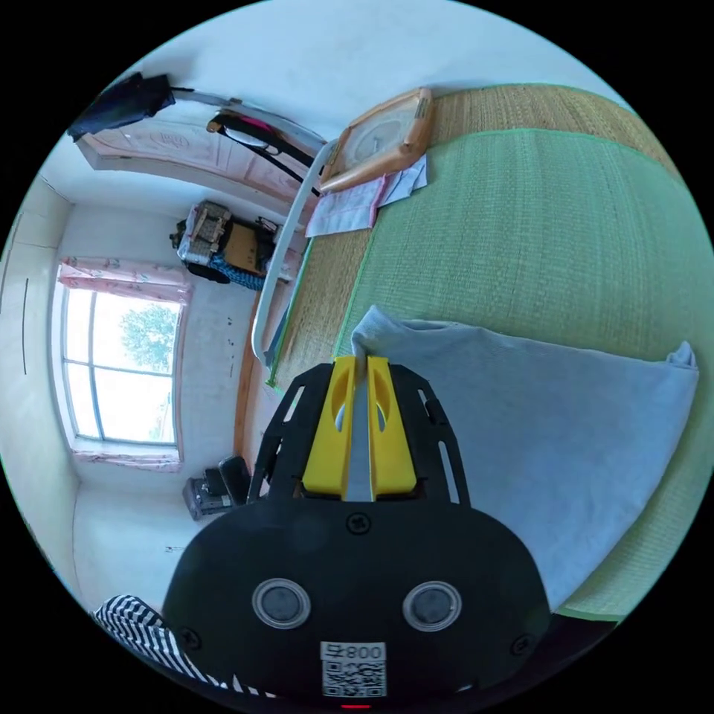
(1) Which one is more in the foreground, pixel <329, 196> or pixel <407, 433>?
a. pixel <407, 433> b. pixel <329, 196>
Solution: a
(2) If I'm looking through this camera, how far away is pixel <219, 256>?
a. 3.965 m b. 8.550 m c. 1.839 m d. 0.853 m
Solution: c
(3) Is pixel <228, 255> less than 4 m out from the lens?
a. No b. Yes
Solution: b
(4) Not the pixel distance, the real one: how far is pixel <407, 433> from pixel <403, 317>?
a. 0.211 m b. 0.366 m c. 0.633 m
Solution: b
